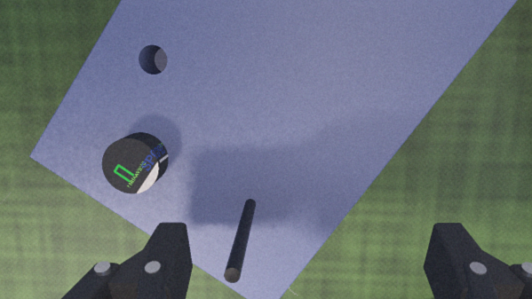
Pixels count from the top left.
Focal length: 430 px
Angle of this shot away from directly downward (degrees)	12°
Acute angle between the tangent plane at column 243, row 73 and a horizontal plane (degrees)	0°
